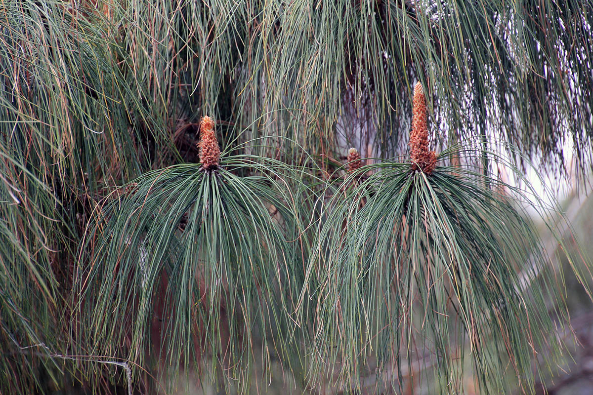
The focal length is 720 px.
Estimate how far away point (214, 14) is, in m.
1.059
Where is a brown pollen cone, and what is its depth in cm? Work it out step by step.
Position in the image: (420, 134)
Endpoints: (417, 82), (423, 171)
Apparent size = √((423 − 417)² + (171 − 82)²) = 89 px
Actual size ≈ 11.0 cm
Depth = focal length × actual size / apparent size = 720 × 11.0 / 89 = 89.0 cm
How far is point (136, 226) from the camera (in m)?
0.980
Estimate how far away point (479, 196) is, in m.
0.928
